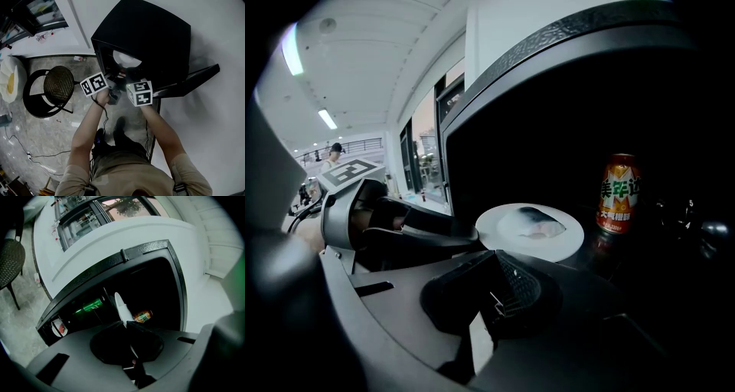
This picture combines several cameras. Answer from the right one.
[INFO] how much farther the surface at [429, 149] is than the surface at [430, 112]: 0.28 m
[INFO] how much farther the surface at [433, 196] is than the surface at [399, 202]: 1.92 m
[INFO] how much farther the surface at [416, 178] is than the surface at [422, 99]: 1.17 m
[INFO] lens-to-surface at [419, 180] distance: 2.46 m
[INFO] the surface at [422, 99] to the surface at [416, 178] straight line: 1.81 m
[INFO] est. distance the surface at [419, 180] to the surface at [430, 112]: 1.68 m
